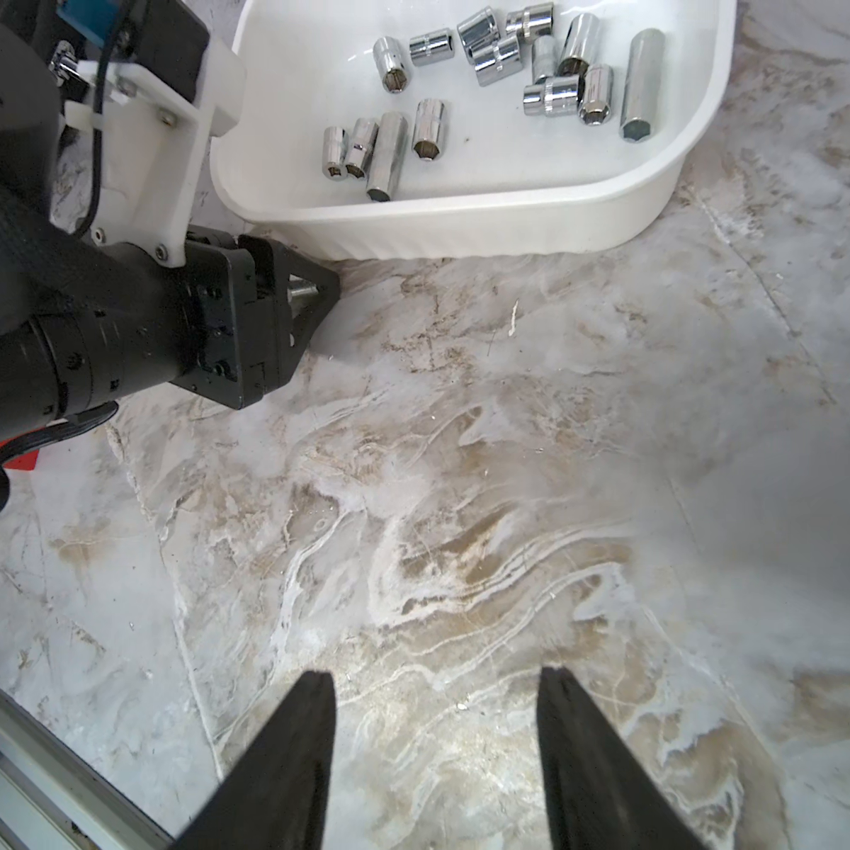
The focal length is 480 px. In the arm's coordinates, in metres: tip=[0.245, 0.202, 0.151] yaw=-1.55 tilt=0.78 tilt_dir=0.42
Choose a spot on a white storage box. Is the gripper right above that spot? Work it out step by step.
White storage box: at (506, 205)
Going straight down, the gripper lands at: (547, 613)
Gap right in the picture ~ 0.001 m
Gap up in the picture ~ 0.153 m
Picture right, in the arm's axes = (cos(yaw), sin(yaw)) = (cos(-1.55), sin(-1.55)) = (0.021, -1.000)
Picture up, in the arm's axes = (-sin(yaw), cos(yaw)) = (1.000, 0.021)
Move = gap right * picture right + gap up * picture up = 0.001 * (0.021, -1.000) + 0.153 * (1.000, 0.021) = (0.153, 0.002) m
Target = tip + move = (0.245, 0.202) + (0.153, 0.002) = (0.398, 0.204) m
Length of the move = sqrt(0.153**2 + 0.002**2) = 0.153 m
Lined up (within 0.02 m)? 0.153 >= 0.02, so no
